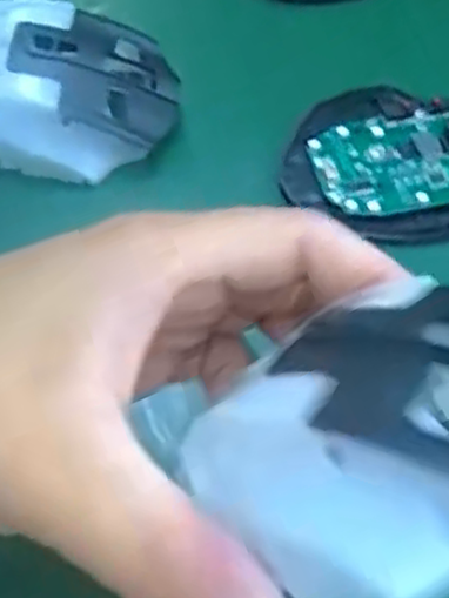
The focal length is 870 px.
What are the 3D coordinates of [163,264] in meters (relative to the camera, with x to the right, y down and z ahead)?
(-0.013, -0.007, 0.184)

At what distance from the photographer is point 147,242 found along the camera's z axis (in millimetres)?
184

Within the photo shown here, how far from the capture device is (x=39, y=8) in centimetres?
33.1

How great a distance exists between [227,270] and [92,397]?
40 mm

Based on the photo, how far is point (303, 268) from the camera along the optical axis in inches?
7.76

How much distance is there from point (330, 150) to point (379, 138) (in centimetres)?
2.1

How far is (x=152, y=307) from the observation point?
0.182m

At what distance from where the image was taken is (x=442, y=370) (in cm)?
14.9

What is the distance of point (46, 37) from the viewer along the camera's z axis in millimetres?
322

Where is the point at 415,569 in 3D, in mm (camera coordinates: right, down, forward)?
(30, 41, 140)

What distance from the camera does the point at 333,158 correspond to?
334mm

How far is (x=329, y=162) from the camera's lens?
332mm

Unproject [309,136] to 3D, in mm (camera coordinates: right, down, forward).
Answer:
(34, -65, 341)

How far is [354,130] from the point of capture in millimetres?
341

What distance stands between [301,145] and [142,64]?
7.1 cm

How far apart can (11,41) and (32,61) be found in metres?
0.013
